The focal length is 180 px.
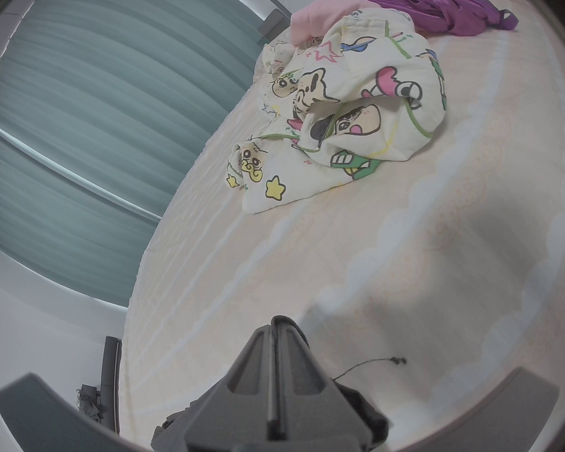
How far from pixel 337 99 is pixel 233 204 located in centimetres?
19.1

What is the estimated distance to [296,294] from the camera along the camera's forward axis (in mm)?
115

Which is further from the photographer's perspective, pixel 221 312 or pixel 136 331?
pixel 136 331

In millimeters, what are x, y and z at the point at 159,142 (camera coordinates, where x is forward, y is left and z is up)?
(1066, 900, 638)

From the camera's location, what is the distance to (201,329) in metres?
0.174

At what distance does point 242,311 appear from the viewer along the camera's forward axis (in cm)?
14.1

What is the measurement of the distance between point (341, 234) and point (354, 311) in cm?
4.8

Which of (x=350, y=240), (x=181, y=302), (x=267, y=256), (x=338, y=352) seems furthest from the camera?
(x=181, y=302)

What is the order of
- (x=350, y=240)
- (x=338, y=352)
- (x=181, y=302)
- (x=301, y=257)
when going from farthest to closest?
(x=181, y=302) → (x=301, y=257) → (x=350, y=240) → (x=338, y=352)

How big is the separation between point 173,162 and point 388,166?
4.903ft

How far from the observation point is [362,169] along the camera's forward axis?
0.379 ft

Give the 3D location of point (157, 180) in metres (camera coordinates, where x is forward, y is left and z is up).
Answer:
(1.210, 1.000, 0.378)

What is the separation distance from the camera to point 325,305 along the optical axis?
9.8 centimetres

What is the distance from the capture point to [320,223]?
0.419 feet

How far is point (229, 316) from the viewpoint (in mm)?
149

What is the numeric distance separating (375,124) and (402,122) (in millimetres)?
17

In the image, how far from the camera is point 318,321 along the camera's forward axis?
0.096 metres

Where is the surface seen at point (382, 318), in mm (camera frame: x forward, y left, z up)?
(75, -51, -45)

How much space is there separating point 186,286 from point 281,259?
8.22 inches

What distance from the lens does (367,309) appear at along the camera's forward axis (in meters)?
0.082

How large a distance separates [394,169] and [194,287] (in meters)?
0.271

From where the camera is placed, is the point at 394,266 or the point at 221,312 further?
the point at 221,312

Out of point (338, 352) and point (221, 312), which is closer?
point (338, 352)
